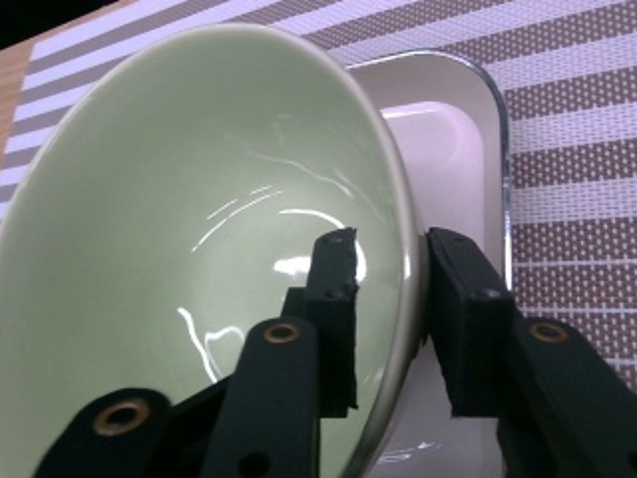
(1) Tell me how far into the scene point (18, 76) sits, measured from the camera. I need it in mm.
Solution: 307 mm
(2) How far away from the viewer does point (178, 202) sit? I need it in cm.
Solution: 17.0 cm
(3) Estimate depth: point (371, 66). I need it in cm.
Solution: 13.7 cm
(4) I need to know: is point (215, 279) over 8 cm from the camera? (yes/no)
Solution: yes
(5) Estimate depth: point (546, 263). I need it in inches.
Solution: 4.5 in
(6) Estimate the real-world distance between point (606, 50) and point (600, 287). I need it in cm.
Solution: 6.9 cm
